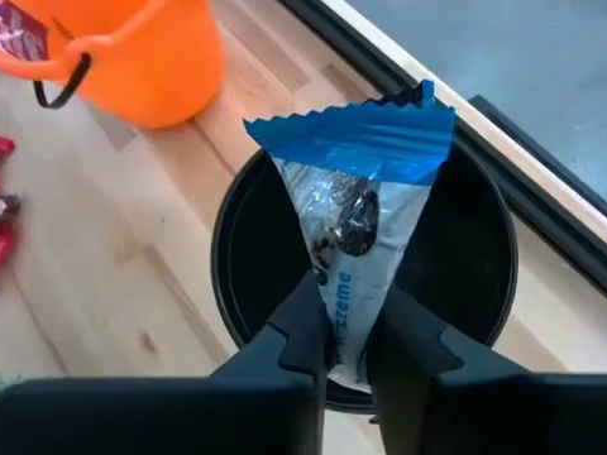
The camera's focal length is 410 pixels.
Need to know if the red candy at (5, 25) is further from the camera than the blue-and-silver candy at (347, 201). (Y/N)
Y

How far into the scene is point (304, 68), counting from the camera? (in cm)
36.6 cm

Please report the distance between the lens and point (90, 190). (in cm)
38.1 cm

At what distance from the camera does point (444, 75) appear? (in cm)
124.0 cm

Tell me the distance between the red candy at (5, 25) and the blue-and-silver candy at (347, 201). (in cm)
34.4 cm

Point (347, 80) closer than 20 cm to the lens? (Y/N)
N

